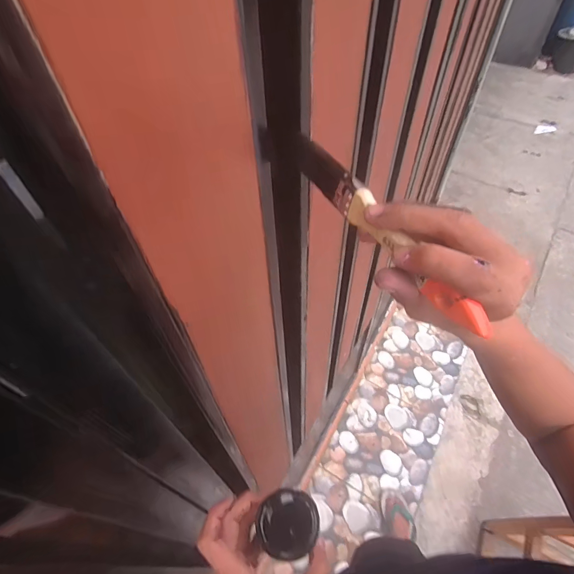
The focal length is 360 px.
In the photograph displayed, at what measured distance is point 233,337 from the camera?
0.315 meters

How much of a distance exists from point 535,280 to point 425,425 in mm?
1144

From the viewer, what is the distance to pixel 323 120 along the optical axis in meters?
0.342

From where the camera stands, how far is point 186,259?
21.5cm

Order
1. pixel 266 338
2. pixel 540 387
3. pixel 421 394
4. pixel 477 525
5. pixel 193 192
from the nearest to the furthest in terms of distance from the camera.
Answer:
pixel 193 192 → pixel 540 387 → pixel 266 338 → pixel 477 525 → pixel 421 394

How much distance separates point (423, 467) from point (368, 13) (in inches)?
58.47

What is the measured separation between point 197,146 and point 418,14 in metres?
0.377

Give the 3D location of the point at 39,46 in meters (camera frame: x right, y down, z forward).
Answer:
(-0.071, -0.069, 0.111)

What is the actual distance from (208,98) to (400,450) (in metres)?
1.499

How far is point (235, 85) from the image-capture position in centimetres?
18.6

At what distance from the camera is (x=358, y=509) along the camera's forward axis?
124.1cm

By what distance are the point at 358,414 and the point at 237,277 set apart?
1.316 meters

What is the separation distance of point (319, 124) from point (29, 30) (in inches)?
10.64

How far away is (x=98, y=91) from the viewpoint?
0.129 m

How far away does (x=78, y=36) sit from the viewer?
118 millimetres

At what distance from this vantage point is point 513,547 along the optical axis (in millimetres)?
1132

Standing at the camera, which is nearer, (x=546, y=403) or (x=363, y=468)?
(x=546, y=403)

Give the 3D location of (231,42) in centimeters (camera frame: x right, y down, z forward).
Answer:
(-2.5, -11.3, 17.3)

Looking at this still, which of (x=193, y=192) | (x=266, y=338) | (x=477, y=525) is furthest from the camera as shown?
(x=477, y=525)

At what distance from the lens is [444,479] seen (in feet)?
4.321

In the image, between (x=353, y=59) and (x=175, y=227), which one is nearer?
(x=175, y=227)

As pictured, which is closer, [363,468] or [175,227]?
[175,227]

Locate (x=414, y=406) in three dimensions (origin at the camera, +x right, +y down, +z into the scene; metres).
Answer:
(0.552, 0.517, 1.495)
